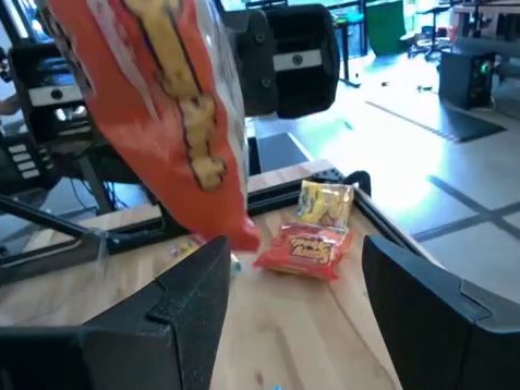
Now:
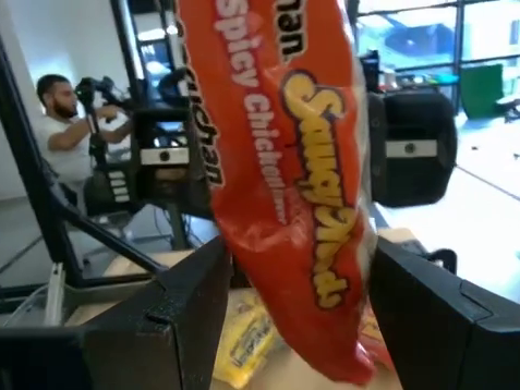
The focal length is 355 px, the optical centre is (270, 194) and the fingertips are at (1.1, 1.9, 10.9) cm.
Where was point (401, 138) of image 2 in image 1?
[288, 51]
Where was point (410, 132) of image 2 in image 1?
[297, 45]
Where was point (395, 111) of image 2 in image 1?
[280, 25]
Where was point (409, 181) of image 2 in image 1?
[299, 91]
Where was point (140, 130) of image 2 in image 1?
[22, 71]
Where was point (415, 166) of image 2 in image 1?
[304, 76]
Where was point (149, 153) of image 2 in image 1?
[39, 93]
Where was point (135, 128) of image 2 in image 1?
[16, 70]
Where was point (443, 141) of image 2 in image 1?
[325, 49]
